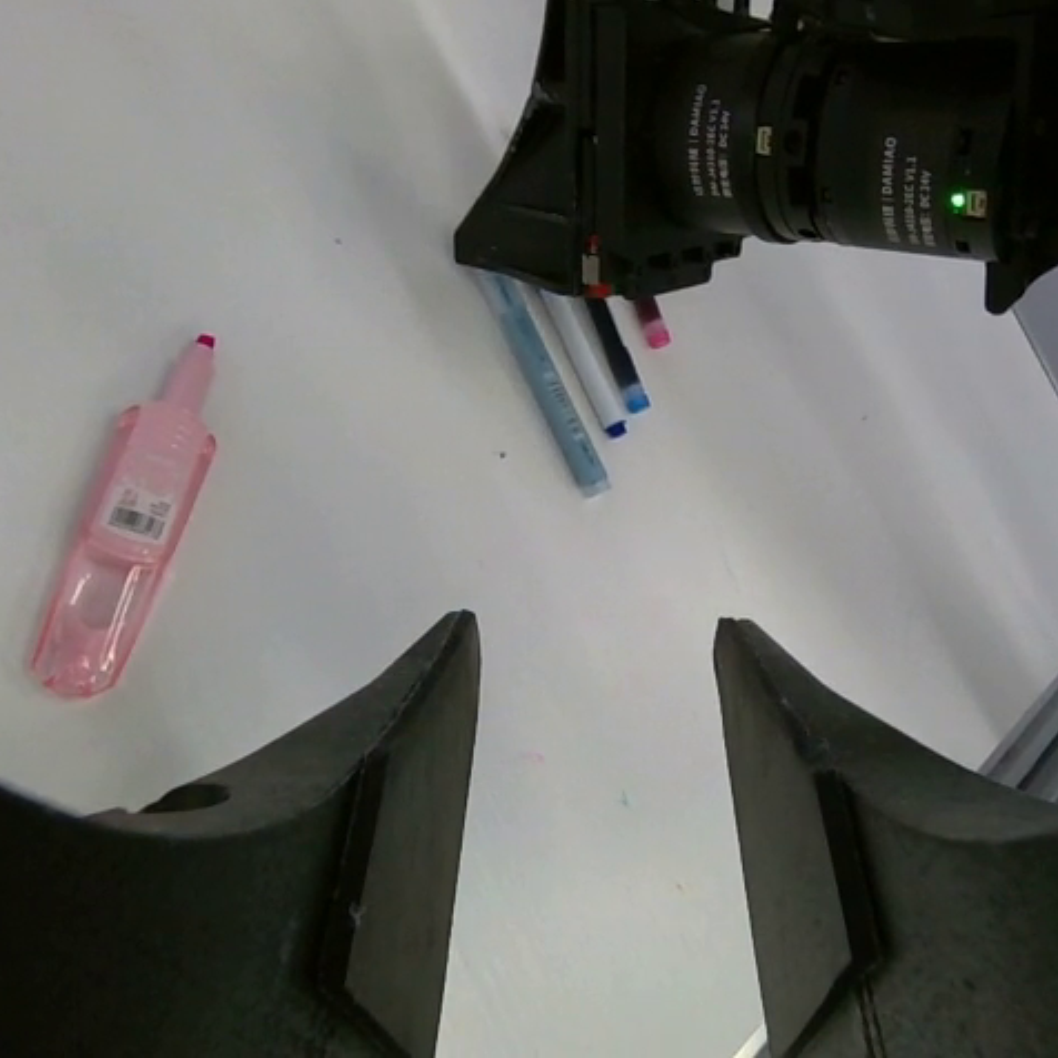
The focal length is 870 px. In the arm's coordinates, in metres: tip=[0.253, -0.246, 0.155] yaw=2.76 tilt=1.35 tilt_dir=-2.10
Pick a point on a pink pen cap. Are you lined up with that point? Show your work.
Pink pen cap: pixel (116, 536)
Spot straight below the gripper: (337, 764)
Offset right in the image ≈ -0.073 m
Offset up in the image ≈ 0.050 m
Image right, in the arm's axes = (cos(yaw), sin(yaw)) = (cos(2.76), sin(2.76)) = (-0.928, 0.372)
Image up, in the arm's axes = (-sin(yaw), cos(yaw)) = (-0.372, -0.928)
Move = offset right · image right + offset up · image up = -0.073 · (-0.928, 0.372) + 0.050 · (-0.372, -0.928) = (0.049, -0.074) m
Target = tip + move = (0.253, -0.246) + (0.049, -0.074) = (0.302, -0.320) m
Length of the move = √(0.049² + (-0.074)²) = 0.089 m
Lined up (within 0.02 m)? 0.089 ≥ 0.02, so no
